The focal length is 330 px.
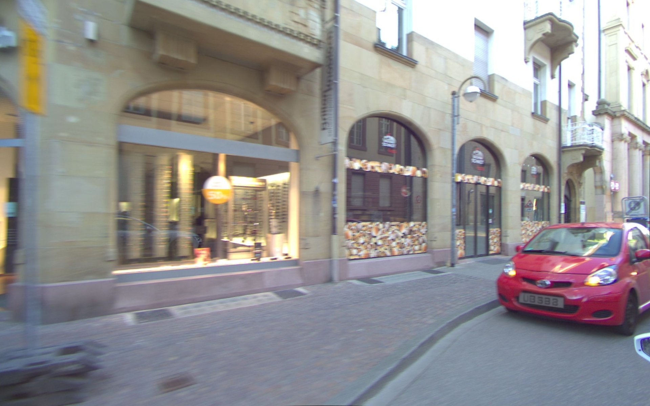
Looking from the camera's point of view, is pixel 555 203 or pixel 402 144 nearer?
pixel 402 144

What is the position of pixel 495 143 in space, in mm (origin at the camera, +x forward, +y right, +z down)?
(11091, 5573, -1967)

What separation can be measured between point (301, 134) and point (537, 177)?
1234cm

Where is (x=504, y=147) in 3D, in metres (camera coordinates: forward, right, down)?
(11.49, 6.11, -1.92)

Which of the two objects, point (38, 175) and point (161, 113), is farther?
point (161, 113)

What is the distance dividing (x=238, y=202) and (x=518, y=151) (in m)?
9.99

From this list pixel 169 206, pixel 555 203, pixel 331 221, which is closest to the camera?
pixel 331 221

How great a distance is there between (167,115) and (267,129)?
225 centimetres

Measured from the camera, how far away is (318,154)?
6.76 m

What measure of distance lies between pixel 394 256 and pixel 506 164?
6.33 m

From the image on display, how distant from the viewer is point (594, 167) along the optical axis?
19.1 m

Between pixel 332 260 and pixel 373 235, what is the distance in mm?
1633

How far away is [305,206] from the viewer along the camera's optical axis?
259 inches

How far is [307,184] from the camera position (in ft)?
21.6

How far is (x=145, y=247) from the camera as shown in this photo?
20318 millimetres

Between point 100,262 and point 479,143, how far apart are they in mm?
11268

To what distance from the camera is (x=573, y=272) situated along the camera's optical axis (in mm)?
4479

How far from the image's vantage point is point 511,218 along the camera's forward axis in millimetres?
11791

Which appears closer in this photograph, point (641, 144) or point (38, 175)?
point (38, 175)

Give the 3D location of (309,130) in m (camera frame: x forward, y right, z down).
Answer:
(6.67, -0.36, -1.44)

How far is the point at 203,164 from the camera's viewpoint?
15623 mm

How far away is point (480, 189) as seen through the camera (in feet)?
39.3

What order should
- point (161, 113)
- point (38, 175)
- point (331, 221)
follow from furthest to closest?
point (161, 113) > point (331, 221) > point (38, 175)
